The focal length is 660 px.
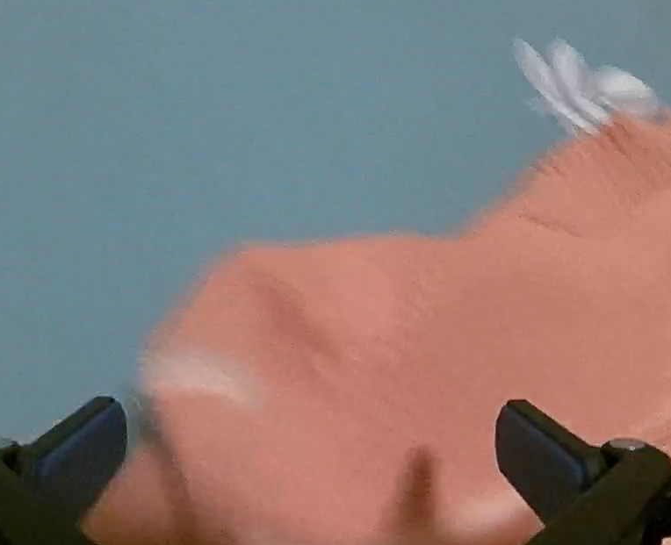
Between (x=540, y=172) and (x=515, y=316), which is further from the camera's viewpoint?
(x=540, y=172)

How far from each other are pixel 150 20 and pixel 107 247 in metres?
0.12

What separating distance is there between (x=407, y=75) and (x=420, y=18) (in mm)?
54

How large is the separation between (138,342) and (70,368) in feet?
0.07

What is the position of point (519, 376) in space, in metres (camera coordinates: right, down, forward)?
(0.067, 0.038, 0.230)

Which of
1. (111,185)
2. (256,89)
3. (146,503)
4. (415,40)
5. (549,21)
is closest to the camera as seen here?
(146,503)

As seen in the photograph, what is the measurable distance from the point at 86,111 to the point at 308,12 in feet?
0.41

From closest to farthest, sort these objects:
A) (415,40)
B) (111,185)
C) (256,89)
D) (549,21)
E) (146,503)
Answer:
(146,503), (111,185), (256,89), (415,40), (549,21)

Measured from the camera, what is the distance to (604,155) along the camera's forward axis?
0.31 meters

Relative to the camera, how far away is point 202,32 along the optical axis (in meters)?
0.27

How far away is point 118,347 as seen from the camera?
0.613ft

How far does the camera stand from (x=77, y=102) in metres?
0.23

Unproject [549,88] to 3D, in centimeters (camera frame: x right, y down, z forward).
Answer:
(11.9, -10.1, 33.9)

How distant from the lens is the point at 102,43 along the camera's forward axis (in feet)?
0.80

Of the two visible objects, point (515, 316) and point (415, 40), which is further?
point (415, 40)

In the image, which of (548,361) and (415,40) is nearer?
(548,361)

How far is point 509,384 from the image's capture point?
22.5 centimetres

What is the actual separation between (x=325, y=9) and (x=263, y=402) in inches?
8.11

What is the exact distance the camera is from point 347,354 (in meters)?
0.20

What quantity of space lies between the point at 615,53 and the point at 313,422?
1.124 feet

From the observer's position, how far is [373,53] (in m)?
0.30

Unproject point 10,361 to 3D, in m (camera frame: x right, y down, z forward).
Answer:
(-0.094, 0.026, 0.173)

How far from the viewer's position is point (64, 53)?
235mm
